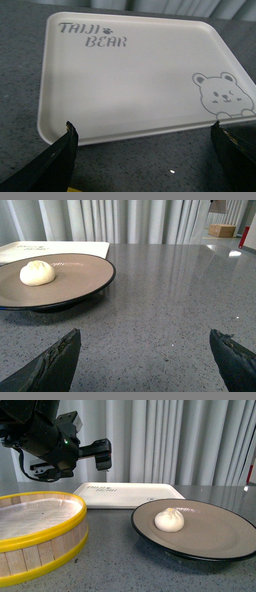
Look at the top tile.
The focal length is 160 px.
Tell me the distance from the viewpoint to point column 147, row 29.
(a) 0.368 m (b) 1.547 m (c) 0.179 m (d) 0.755 m
(a) 0.368 m
how much deeper in the frame is point column 240, row 130 than point column 166, row 178
(a) 0.066 m (b) 0.022 m (c) 0.012 m (d) 0.038 m
(a) 0.066 m
What's the camera depth reading for point column 218, row 79?
(a) 0.159 m (b) 0.325 m
(b) 0.325 m
